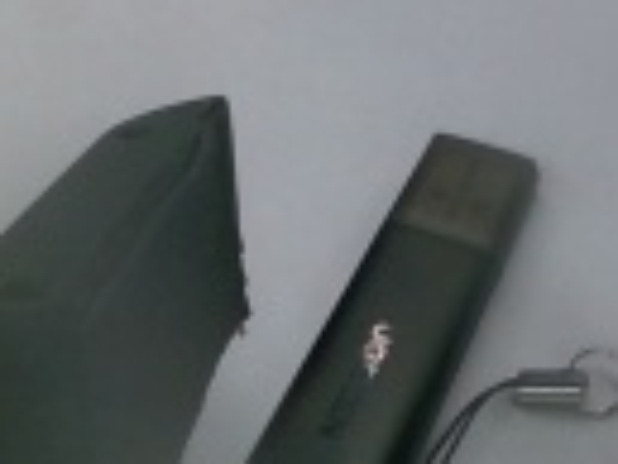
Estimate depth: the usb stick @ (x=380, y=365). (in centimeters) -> Approximately 12.9 centimeters.
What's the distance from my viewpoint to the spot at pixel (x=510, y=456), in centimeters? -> Approximately 12.8 centimeters.
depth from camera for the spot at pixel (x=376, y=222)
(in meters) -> Approximately 0.149 meters.
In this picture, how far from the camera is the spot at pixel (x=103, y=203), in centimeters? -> Approximately 8.3 centimeters.
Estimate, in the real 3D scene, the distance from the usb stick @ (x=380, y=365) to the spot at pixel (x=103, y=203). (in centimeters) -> Approximately 5.6 centimeters.
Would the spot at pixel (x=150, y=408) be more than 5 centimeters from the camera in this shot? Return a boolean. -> True
